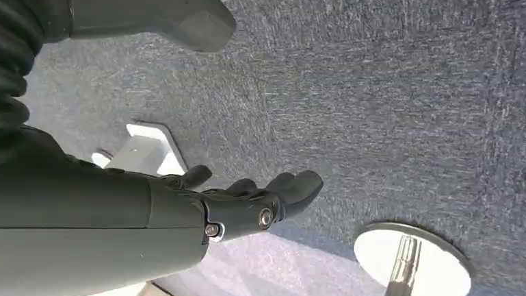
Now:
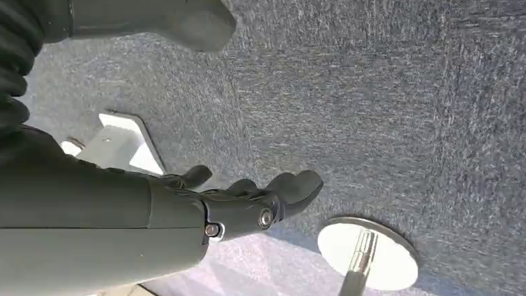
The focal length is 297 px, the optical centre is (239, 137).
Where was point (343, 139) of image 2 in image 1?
[379, 139]
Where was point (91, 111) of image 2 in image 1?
[119, 122]
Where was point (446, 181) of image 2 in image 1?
[501, 180]
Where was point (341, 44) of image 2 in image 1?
[374, 37]
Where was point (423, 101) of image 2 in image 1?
[470, 93]
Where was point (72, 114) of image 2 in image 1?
[101, 125]
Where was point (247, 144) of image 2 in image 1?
[275, 149]
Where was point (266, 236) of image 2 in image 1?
[298, 243]
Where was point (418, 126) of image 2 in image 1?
[465, 121]
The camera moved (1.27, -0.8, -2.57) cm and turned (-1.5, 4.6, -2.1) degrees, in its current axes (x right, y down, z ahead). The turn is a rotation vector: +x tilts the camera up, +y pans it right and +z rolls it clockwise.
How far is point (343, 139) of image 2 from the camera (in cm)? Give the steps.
Same point in image 1: (379, 139)
Lens distortion: small
Corrected for the turn = (379, 139) rotated by (1.5, -4.6, 2.1) degrees = (351, 136)
Shift in x = 351 − 343 = 8 px, too small to triangulate
Depth by eye ≈ 78.2 cm
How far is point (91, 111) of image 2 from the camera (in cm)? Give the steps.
Same point in image 1: (119, 122)
Lens distortion: small
Corrected for the turn = (119, 122) rotated by (1.5, -4.6, 2.1) degrees = (91, 108)
Shift in y = 108 − 111 = -3 px, too small to triangulate
Depth by eye ≈ 139.5 cm
